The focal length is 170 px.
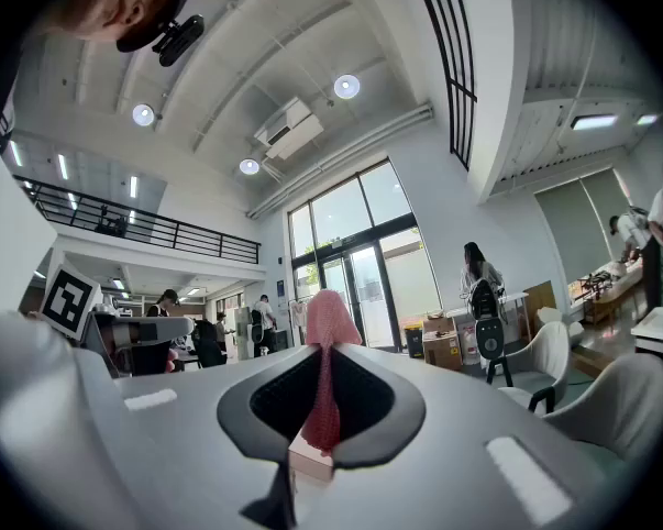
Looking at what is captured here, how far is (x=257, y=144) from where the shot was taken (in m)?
3.789

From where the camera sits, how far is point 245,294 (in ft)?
17.414

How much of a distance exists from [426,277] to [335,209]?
2.686 metres

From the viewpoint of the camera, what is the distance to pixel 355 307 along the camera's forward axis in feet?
11.530

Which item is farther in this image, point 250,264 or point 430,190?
point 250,264

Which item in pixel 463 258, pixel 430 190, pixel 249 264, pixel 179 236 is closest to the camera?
pixel 463 258

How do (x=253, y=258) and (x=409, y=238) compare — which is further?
(x=253, y=258)

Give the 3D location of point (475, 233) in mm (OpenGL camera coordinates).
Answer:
(2349, 507, -2222)

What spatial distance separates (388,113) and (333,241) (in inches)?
134.42

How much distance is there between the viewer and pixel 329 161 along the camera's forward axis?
12.058ft

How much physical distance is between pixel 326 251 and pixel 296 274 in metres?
1.122

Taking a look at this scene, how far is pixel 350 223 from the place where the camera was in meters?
3.872

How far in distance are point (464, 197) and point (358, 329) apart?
10.625 ft

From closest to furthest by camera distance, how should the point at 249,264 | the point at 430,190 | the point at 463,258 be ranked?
the point at 463,258
the point at 430,190
the point at 249,264

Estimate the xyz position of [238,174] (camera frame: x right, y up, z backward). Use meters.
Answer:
(-2.979, 2.912, -4.535)

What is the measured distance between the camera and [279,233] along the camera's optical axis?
15.542 feet

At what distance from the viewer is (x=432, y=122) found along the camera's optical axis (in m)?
2.701

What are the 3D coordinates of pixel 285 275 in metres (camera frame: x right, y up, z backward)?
(-1.233, -0.280, -4.356)

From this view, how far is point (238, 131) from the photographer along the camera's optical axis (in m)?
3.282

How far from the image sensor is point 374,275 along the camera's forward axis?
3.394m

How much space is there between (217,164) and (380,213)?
16.236 ft

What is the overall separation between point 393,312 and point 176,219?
17.975ft

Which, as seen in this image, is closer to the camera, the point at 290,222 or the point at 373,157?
the point at 373,157
